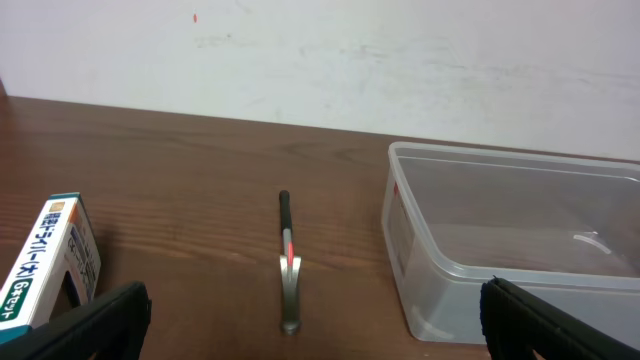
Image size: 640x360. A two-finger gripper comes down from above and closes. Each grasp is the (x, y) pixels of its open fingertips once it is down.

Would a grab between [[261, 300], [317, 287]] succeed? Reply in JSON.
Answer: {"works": true}

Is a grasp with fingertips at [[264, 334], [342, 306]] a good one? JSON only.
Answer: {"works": false, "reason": "misses"}

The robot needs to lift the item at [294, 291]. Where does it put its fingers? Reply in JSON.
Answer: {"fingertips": [[267, 301], [312, 288]]}

